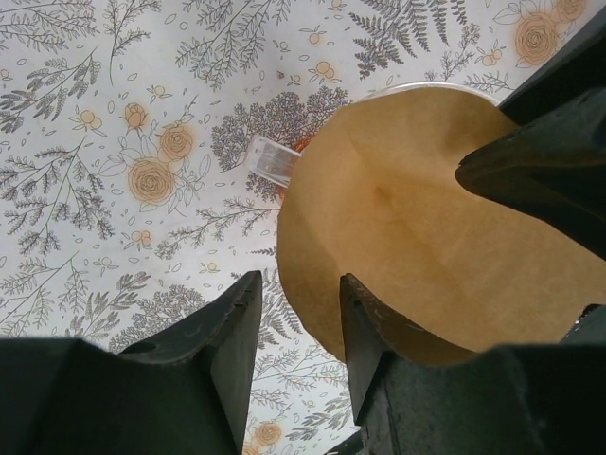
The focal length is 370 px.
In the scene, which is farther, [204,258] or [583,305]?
[204,258]

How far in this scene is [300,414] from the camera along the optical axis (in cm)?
38.8

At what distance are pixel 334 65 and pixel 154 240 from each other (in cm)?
22.2

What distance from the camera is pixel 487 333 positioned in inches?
5.62

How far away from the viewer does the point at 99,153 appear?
313 mm

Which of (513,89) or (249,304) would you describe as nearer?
(249,304)

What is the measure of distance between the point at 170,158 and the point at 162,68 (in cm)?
7.4

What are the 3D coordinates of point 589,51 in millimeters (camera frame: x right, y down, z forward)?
(62, -39, 79)

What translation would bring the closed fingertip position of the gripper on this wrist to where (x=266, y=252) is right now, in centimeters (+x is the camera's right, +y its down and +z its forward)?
(-3.3, 0.1, 19.7)

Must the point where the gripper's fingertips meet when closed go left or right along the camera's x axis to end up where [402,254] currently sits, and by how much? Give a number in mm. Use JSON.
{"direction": "right", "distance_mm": 46}

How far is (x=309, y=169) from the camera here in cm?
12.3

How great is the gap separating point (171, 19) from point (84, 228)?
193 mm

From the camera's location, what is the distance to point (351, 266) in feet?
0.500

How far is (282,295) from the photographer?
0.358 metres

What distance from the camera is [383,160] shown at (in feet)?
0.467

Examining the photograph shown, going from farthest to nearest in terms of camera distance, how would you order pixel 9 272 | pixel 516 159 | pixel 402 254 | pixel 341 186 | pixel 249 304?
pixel 9 272
pixel 402 254
pixel 341 186
pixel 249 304
pixel 516 159

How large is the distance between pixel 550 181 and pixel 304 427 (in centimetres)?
37.8

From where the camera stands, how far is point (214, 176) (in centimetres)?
32.7

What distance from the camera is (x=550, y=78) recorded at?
3.58 inches

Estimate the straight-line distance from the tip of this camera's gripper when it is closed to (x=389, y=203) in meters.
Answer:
0.057

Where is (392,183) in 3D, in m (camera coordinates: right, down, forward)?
(0.039, -0.021, 0.162)

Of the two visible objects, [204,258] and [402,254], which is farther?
[204,258]

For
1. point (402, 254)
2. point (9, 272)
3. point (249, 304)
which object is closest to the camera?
point (249, 304)

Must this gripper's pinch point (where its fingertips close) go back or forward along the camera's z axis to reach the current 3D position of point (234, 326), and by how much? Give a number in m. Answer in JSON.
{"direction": "back", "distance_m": 0.059}

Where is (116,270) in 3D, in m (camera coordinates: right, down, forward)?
(-0.171, 0.036, 0.336)

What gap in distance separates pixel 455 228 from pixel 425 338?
0.317 feet

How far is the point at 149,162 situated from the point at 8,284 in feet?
0.558
